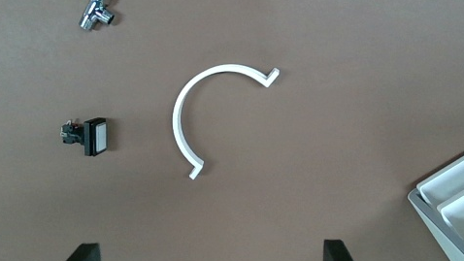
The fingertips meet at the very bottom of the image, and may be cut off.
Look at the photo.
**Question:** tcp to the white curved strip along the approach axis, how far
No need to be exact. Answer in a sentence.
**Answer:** The forward offset of the white curved strip from the gripper's fingertips along the gripper's axis is 36 cm.

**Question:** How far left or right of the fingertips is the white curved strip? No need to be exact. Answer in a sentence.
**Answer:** Lining my fingers up with the white curved strip takes a sideways move of 5 cm to the right.

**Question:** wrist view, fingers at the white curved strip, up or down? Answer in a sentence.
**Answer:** To line up on the white curved strip, the camera view shows the gripper should go up.

